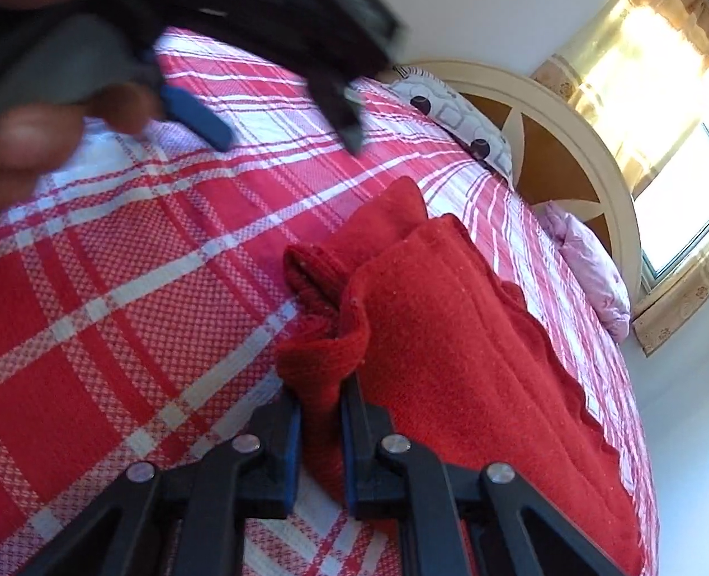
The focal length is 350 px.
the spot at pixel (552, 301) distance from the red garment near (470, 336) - 470 mm
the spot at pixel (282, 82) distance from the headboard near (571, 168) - 1562 mm
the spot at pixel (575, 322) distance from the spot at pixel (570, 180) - 1154 mm
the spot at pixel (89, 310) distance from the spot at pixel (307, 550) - 101 mm
